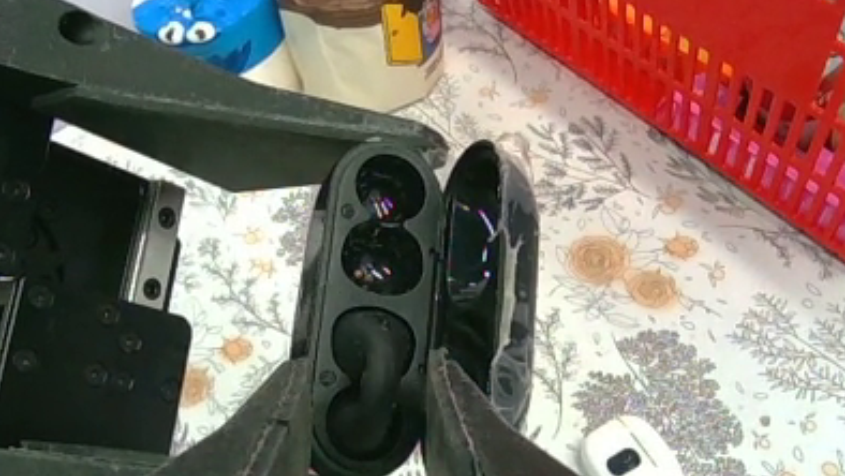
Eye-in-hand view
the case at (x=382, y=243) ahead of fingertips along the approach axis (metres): 0.030
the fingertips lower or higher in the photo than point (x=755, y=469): higher
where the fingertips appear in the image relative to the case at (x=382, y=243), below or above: below
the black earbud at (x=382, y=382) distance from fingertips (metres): 0.005
